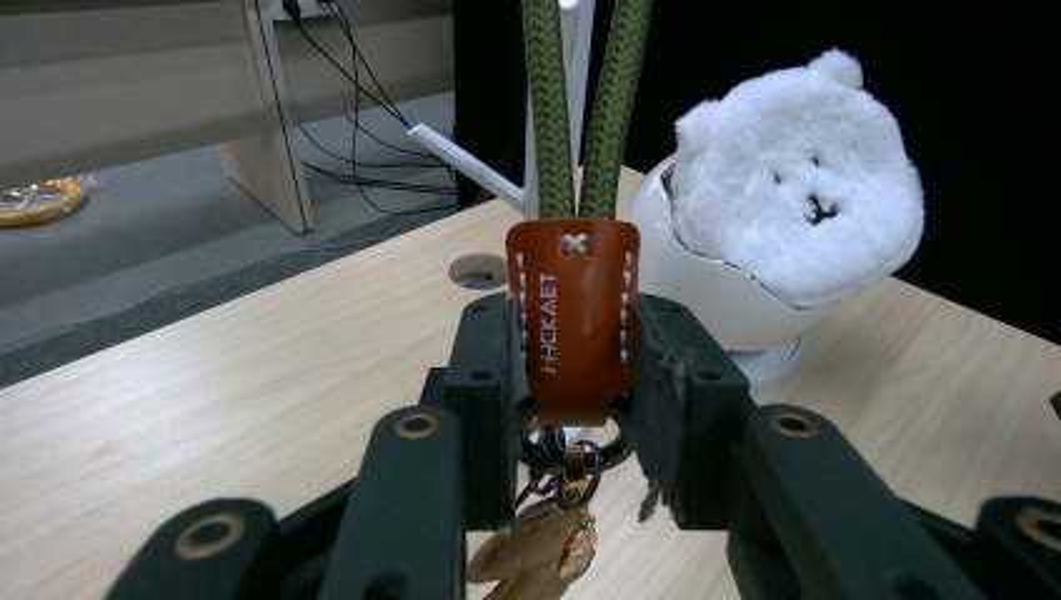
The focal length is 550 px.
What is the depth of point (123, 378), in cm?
31.2
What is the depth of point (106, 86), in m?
1.139
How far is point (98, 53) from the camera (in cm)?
110.8
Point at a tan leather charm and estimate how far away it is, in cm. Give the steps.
Position in the image: (571, 256)
Endpoints: (571, 218), (582, 423)
Apparent size = sqrt((582 - 571)**2 + (423 - 218)**2) = 205 px
True size ~ 3.4 cm
Distance from the camera = focal length * true size / apparent size = 550 * 3.4 / 205 = 9.1 cm
